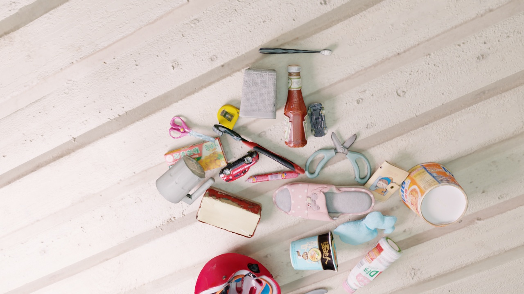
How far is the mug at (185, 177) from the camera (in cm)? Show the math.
Edge pixels: (166, 199), (201, 166)
Real size ≈ 12.8 cm
Size in the image = √((201 − 166)² + (199 − 166)²) = 48 px
Focal length ≈ 380 px
Depth = focal length × real size ÷ size in the image = 380 × 12.8 ÷ 48 = 101.3 cm
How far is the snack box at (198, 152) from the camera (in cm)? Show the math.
Edge pixels: (168, 166), (223, 150)
Real size ≈ 15.5 cm
Size in the image = √((223 − 168)² + (166 − 150)²) = 57 px
Depth = focal length × real size ÷ size in the image = 380 × 15.5 ÷ 57 = 103.3 cm
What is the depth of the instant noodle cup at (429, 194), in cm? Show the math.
Edge pixels: (408, 171), (463, 214)
Real size ≈ 18.4 cm
Size in the image = √((463 − 408)² + (214 − 171)²) = 70 px
Depth = focal length × real size ÷ size in the image = 380 × 18.4 ÷ 70 = 99.9 cm
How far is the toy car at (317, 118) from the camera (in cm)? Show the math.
Edge pixels: (314, 103), (319, 137)
Real size ≈ 8.8 cm
Size in the image = √((319 − 314)² + (137 − 103)²) = 34 px
Depth = focal length × real size ÷ size in the image = 380 × 8.8 ÷ 34 = 98.4 cm
